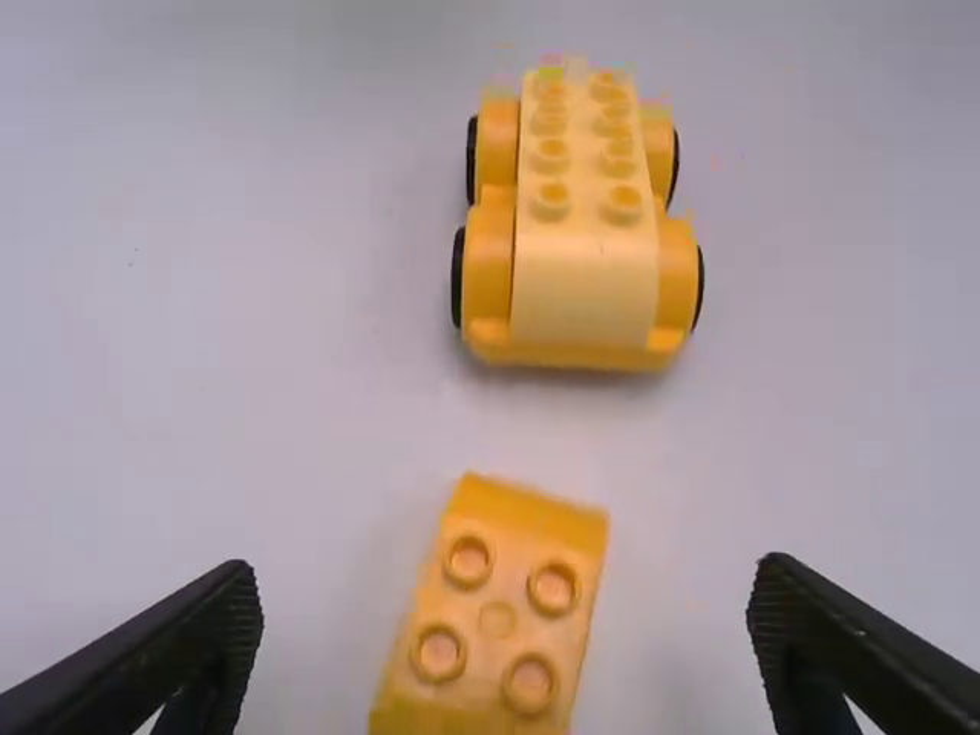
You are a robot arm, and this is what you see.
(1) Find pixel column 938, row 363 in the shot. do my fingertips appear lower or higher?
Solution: lower
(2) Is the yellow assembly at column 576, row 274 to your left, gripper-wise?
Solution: no
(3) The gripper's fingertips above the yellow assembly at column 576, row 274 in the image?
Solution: no
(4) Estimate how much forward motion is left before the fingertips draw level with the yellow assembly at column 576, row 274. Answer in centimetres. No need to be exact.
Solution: 6 centimetres
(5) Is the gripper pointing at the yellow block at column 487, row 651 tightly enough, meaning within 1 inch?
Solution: yes
